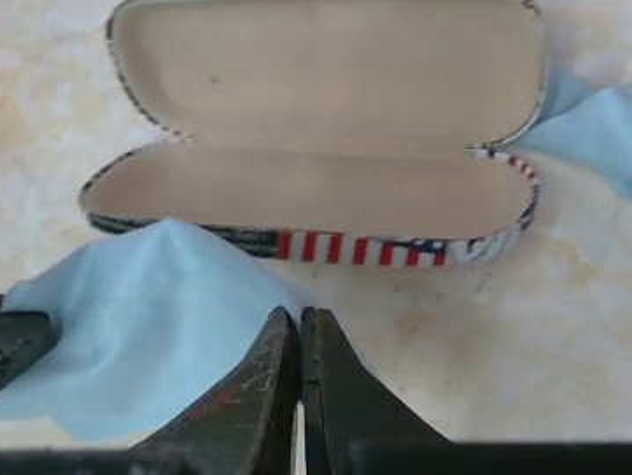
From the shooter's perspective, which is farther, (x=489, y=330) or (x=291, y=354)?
(x=489, y=330)

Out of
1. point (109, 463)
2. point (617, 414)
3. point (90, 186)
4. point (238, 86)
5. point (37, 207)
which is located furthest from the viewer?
point (37, 207)

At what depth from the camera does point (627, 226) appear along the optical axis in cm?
22.4

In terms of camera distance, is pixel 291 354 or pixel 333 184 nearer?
pixel 291 354

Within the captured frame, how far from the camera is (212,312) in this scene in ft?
0.56

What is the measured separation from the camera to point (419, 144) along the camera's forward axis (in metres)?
0.25

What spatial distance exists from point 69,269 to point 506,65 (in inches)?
5.78

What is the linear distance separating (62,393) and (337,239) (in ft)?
0.29

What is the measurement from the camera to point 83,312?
189 millimetres

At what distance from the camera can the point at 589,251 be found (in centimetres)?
22.8

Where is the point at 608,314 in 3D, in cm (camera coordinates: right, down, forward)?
(9.6, 2.5, 22.4)

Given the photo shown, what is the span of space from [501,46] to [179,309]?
128 millimetres

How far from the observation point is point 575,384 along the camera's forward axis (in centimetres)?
22.5

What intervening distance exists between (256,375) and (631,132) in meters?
0.15

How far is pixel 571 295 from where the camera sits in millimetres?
228

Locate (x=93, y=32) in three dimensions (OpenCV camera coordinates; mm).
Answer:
(-101, -93, 311)

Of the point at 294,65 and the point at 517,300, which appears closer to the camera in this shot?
the point at 517,300

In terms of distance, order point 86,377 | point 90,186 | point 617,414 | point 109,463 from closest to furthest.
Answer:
point 109,463
point 86,377
point 617,414
point 90,186

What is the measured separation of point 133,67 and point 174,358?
0.453 ft

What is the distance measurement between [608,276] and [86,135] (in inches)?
8.77

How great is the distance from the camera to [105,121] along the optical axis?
0.30 metres

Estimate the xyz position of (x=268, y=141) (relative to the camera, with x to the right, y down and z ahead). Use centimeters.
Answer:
(-1.9, -3.9, 27.4)

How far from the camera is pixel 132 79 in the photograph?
271 millimetres
